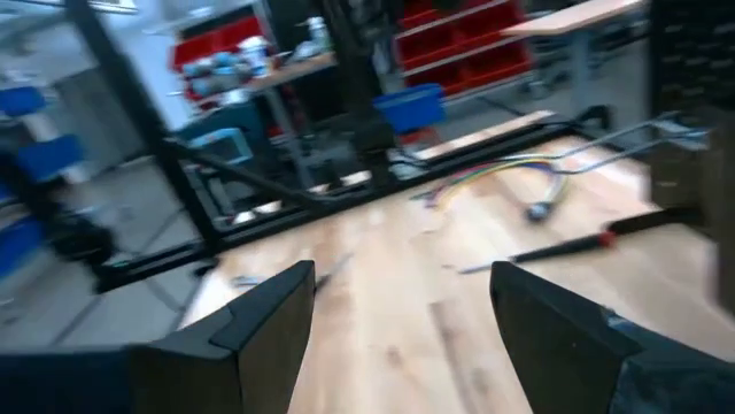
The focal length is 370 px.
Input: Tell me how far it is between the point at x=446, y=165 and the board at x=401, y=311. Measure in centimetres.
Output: 36.1 cm
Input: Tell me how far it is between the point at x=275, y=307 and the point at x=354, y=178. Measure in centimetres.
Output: 76.2 cm
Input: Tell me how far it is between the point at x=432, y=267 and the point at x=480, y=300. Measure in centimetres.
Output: 9.1 cm
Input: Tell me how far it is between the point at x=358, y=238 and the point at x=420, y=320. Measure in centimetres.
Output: 23.1 cm
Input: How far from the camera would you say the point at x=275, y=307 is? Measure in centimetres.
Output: 7.2 cm
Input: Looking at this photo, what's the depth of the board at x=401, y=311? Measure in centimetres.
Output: 43.3 cm
